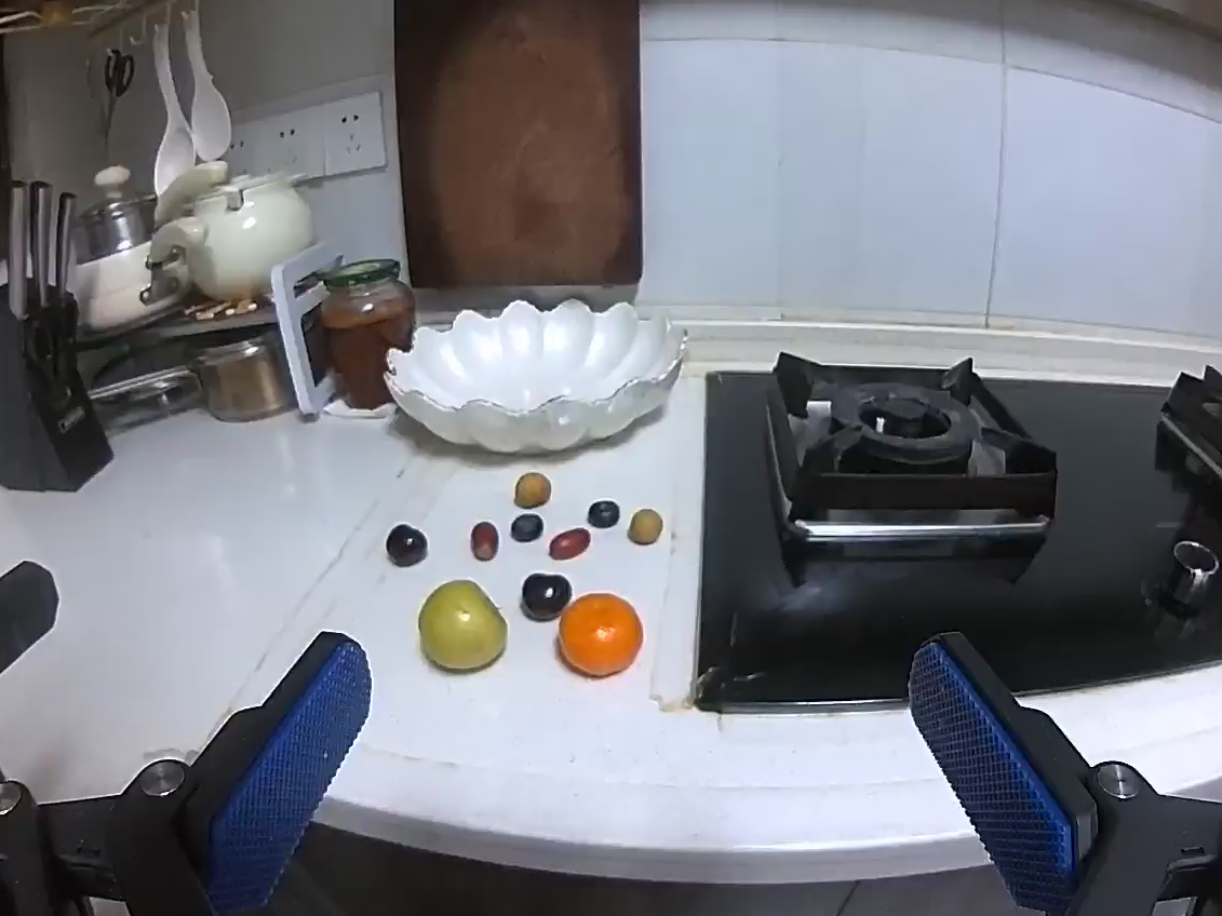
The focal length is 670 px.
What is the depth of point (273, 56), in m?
0.63
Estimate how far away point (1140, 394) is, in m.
0.64
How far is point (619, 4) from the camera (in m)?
0.57
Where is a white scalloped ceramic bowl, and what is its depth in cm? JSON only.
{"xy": [524, 380], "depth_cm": 69.6}
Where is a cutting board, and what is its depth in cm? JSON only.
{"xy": [519, 63], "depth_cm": 60.5}
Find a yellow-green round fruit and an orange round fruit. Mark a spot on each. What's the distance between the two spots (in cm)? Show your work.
Yellow-green round fruit: pixel (458, 619), depth ≈ 33.1 cm
Orange round fruit: pixel (596, 629), depth ≈ 33.6 cm
Offset in the image plane ≈ 7.3 cm
Depth offset = 33.6 − 33.1 = 0.5 cm
Distance = √(offset in the image plane² + depth offset²) = √(7.3² + 0.5²) = 7.3 cm
